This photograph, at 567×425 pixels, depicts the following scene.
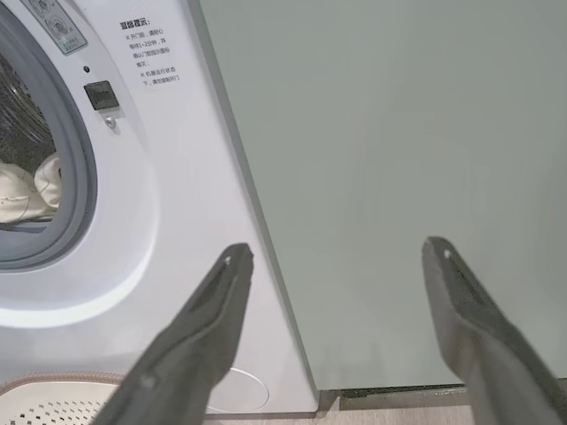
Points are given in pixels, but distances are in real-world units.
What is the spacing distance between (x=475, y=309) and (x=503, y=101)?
0.258 metres

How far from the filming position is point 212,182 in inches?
14.22

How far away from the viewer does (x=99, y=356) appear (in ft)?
1.761

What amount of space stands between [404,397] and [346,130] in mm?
429

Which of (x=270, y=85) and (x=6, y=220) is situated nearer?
(x=270, y=85)

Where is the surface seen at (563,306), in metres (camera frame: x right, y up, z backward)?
(0.283, -0.097, -0.391)

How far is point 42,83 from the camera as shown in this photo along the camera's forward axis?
35.1 centimetres

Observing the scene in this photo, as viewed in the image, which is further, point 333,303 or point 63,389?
point 63,389

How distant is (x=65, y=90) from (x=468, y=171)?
336 millimetres

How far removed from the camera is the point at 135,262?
1.475 ft

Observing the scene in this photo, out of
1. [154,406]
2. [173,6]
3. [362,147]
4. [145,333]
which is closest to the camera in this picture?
[154,406]

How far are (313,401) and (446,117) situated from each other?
0.410 metres

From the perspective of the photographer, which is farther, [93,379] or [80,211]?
[93,379]

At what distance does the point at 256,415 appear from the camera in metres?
0.604

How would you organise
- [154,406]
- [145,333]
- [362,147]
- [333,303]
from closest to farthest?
[154,406] < [362,147] < [333,303] < [145,333]

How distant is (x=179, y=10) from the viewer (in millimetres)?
283

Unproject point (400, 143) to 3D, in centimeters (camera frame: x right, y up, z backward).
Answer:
(9.0, 5.4, -31.4)

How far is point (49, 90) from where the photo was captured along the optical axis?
354mm

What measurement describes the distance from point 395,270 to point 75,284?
13.84 inches

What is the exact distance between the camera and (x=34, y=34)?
33.0 centimetres

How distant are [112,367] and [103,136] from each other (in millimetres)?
314

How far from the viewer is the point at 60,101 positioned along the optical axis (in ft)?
1.178

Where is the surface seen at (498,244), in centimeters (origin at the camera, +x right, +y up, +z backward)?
(19.4, -3.0, -35.7)
